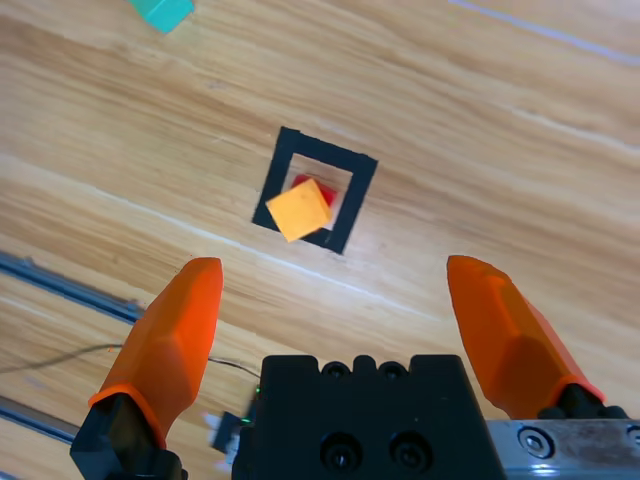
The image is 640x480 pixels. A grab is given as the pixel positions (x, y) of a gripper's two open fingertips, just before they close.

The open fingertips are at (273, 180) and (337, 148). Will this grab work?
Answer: No

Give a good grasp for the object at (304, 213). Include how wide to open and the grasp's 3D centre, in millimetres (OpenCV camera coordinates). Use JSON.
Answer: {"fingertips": [[273, 224], [335, 191]], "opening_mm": 64, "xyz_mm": [-14, -36, 353]}

